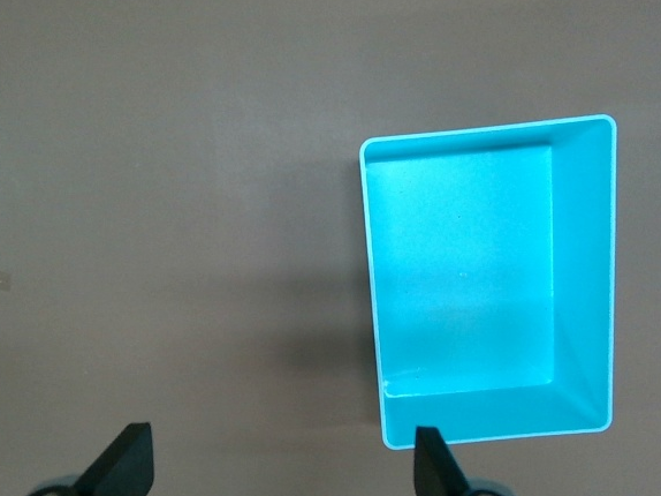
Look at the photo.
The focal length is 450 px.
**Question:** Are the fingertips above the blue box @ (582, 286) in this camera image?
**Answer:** no

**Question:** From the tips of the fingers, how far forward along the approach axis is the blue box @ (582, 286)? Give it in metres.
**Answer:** 0.318

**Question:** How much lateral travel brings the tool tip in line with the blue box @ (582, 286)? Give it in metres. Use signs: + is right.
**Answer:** +0.302

